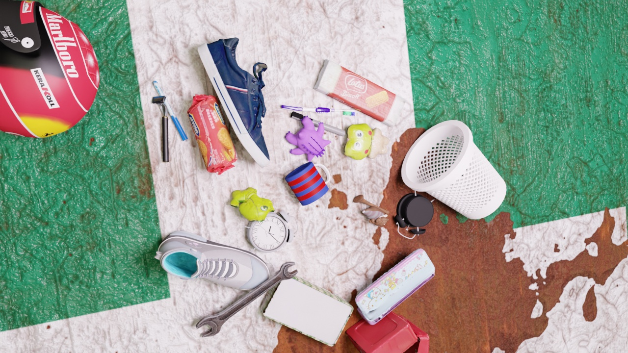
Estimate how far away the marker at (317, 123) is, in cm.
108.0
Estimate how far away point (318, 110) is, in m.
1.073
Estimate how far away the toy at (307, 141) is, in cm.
105.4
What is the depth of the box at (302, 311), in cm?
107.9
